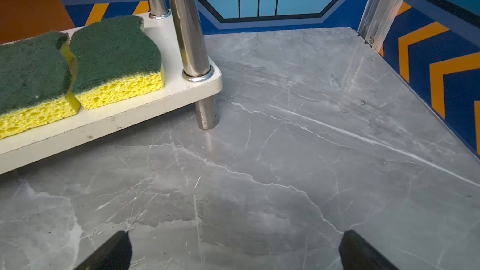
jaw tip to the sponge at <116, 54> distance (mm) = 171
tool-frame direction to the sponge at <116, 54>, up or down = up
